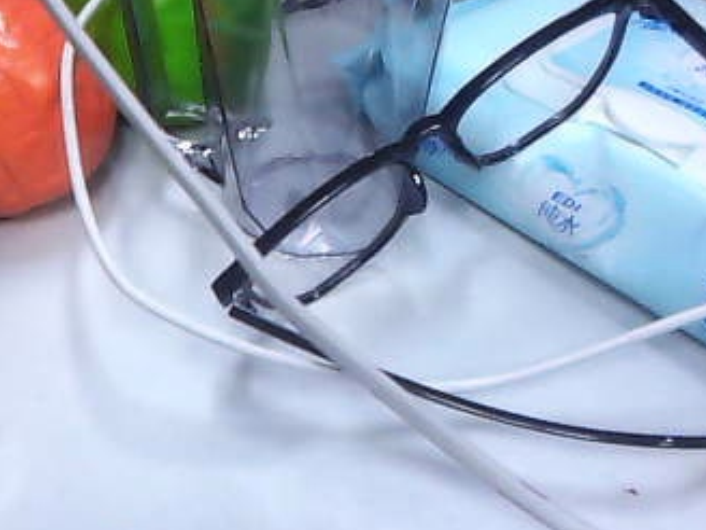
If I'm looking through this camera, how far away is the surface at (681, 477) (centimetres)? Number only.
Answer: 26.5
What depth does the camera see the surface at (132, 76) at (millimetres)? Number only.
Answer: 343
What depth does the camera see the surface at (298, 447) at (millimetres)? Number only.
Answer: 267
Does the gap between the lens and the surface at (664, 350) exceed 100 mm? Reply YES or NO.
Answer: YES
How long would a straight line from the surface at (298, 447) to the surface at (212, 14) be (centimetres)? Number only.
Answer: 12.2
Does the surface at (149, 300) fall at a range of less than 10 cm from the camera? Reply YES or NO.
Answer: NO
